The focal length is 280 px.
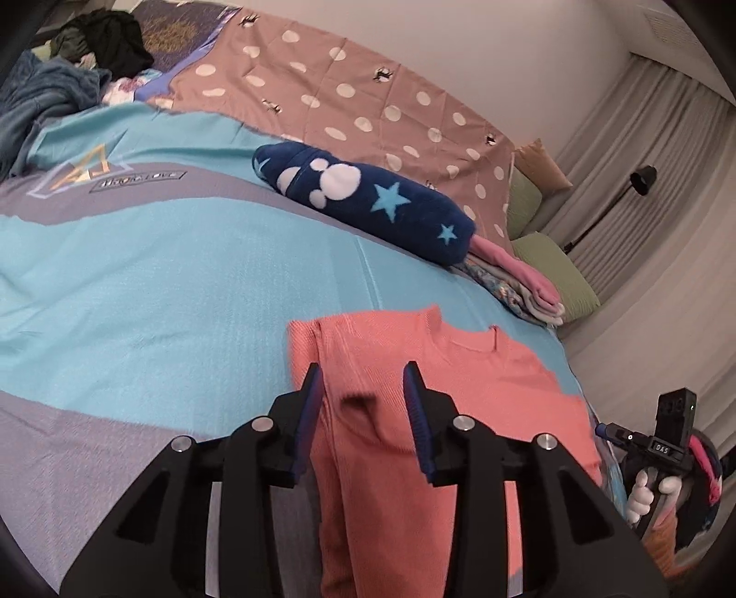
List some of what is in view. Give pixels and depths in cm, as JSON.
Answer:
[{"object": "navy star-print fleece roll", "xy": [368, 197], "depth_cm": 38.4}, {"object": "brown dotted blanket", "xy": [349, 92], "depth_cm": 81.5}]

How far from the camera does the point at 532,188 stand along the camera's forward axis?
1.275 metres

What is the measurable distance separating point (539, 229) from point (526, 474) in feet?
5.793

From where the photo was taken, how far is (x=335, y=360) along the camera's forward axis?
0.573 ft

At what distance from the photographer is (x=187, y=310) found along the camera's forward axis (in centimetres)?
16.3

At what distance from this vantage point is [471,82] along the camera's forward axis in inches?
37.83

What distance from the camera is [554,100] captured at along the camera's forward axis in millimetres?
1033

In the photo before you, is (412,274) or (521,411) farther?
(412,274)

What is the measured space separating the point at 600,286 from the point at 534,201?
0.597 meters

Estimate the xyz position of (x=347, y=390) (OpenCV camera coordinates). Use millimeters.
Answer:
(-10, 54, 161)

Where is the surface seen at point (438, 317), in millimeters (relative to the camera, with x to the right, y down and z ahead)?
(72, 18, 270)

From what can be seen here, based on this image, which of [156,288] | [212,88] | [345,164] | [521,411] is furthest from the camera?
[212,88]

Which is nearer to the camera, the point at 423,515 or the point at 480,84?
the point at 423,515

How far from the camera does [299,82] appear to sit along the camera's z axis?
720 mm

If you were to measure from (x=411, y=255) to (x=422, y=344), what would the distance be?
0.638 feet

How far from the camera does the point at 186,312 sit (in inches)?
6.36

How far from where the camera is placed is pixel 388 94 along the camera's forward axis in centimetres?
87.9

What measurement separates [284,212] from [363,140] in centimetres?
62.2
